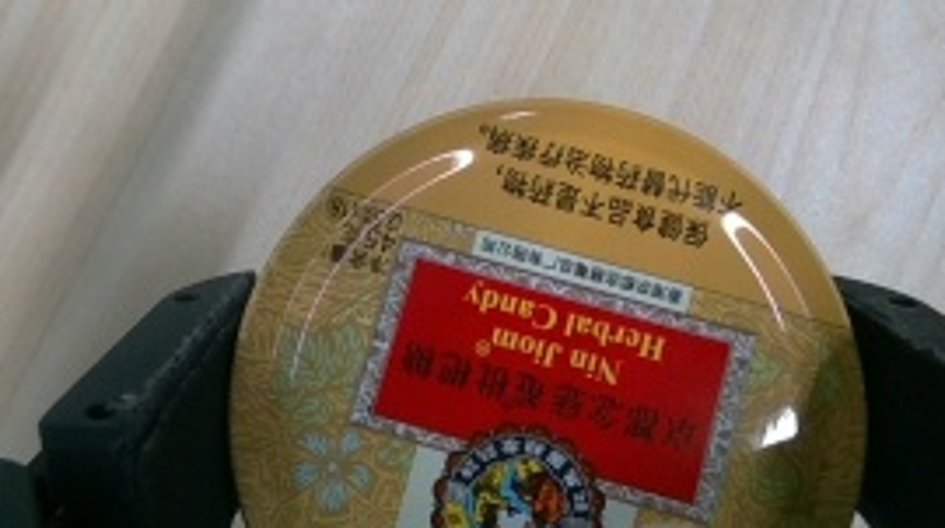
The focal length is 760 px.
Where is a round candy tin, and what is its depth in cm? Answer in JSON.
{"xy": [551, 421], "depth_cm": 7.7}
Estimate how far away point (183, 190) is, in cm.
13.2
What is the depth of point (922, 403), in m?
0.077
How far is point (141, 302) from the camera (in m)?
0.129
